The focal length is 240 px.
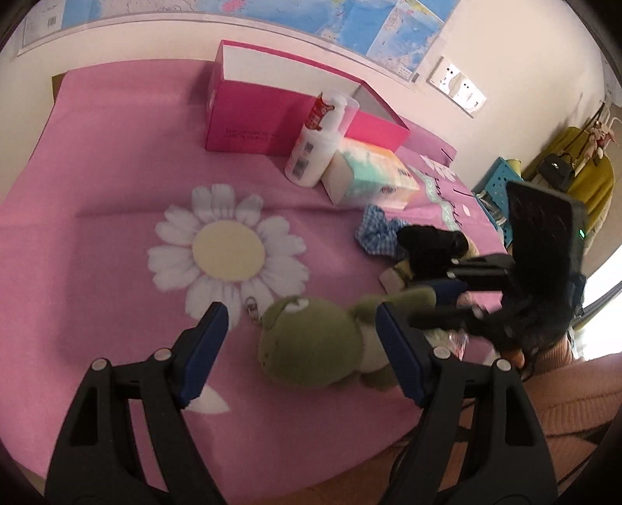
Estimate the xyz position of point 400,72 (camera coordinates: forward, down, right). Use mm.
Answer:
(396, -380, 219)

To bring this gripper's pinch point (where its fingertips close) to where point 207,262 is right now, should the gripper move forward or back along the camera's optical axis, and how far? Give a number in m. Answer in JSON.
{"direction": "forward", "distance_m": 0.049}

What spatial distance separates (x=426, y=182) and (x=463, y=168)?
498 mm

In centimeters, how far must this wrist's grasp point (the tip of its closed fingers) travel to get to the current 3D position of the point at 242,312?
6.0

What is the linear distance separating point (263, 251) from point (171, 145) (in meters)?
0.17

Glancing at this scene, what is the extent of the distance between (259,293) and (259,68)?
1.163 feet

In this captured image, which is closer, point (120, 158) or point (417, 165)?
point (120, 158)

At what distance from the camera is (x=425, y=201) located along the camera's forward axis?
0.38 meters

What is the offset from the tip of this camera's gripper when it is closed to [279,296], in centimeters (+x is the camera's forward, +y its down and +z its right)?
(5.7, 0.7, -1.7)

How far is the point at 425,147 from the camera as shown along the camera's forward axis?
0.57 m

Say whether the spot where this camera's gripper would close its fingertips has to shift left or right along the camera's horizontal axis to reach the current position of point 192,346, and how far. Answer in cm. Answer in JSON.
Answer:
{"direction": "left", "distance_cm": 3.8}

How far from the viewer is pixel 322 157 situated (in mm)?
246

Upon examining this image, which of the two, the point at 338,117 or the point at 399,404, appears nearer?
the point at 399,404

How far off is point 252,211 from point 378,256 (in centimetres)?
14.4

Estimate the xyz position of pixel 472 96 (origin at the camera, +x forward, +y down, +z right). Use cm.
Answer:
(44.5, -41.5, 48.1)

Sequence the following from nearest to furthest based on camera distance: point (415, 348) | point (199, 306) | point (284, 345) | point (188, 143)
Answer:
point (415, 348)
point (284, 345)
point (199, 306)
point (188, 143)

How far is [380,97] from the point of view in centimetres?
35.2

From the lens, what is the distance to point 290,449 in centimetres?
11.8

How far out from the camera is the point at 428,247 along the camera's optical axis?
208mm

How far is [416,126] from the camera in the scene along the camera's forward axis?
517 millimetres

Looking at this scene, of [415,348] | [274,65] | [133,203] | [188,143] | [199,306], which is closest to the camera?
[415,348]

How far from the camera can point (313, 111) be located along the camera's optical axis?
8.35 inches

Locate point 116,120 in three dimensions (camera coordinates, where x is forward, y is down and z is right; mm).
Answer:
(228, -177, -264)

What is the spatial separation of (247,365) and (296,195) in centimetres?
17.9

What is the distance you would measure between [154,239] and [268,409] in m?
0.16

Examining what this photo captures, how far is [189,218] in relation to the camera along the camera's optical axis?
0.640 feet

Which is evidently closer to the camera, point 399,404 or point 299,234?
point 399,404
